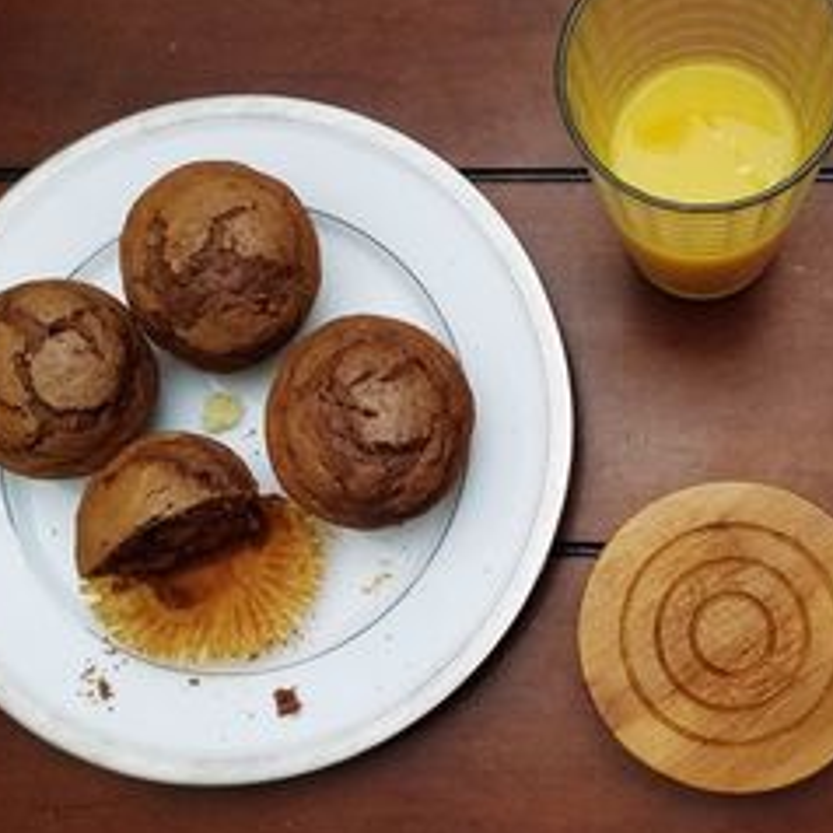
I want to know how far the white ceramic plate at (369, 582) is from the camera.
It's roughly 85.2 cm from the lens.
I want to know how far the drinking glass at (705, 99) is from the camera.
It's roughly 86.8 cm from the lens.
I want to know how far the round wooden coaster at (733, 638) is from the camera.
It's roughly 83.0 cm from the lens.
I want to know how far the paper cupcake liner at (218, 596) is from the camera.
It's roughly 85.5 cm from the lens.
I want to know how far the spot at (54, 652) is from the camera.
It's roughly 85.0 cm from the lens.
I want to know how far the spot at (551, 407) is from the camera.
It's roughly 85.0 cm from the lens.
